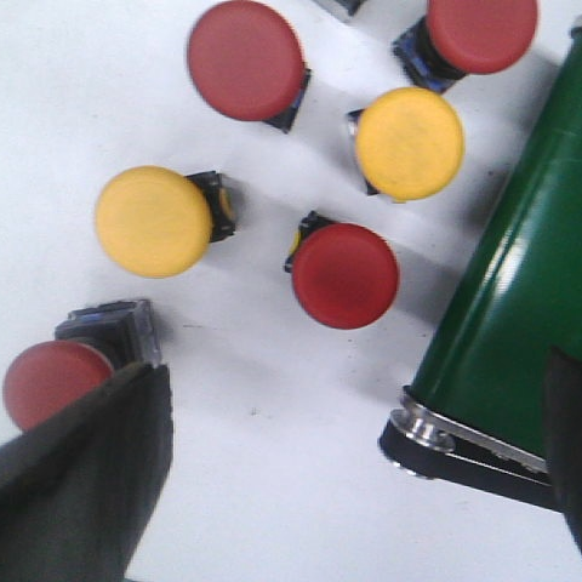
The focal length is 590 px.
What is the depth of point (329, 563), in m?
0.31
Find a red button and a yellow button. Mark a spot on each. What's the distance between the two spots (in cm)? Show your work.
Red button: at (245, 61), depth ≈ 19.5 cm
Yellow button: at (154, 221), depth ≈ 20.0 cm
Offset in the image plane ≈ 6.1 cm
Depth offset = 20.0 - 19.5 = 0.5 cm
Straight-line distance = √(offset in the image plane² + depth offset²) = √(6.1² + 0.5²) = 6.1 cm
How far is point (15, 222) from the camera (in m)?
0.27
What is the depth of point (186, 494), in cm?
29.5
